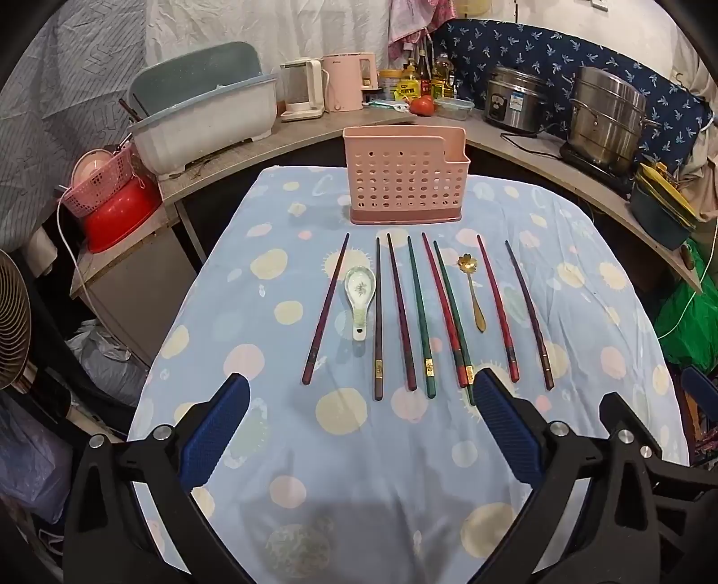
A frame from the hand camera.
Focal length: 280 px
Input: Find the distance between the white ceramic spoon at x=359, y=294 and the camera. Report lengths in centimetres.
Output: 32.8 centimetres, roughly.
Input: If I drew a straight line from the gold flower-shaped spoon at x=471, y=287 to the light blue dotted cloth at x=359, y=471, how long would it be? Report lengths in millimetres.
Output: About 249 millimetres.
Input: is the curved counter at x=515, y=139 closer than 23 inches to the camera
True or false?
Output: False.
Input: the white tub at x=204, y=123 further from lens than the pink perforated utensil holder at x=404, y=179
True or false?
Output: True.
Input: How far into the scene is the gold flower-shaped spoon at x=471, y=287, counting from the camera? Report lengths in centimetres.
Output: The gold flower-shaped spoon at x=471, y=287 sits about 32.9 centimetres away.
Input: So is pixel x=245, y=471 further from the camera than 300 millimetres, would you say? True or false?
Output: False.
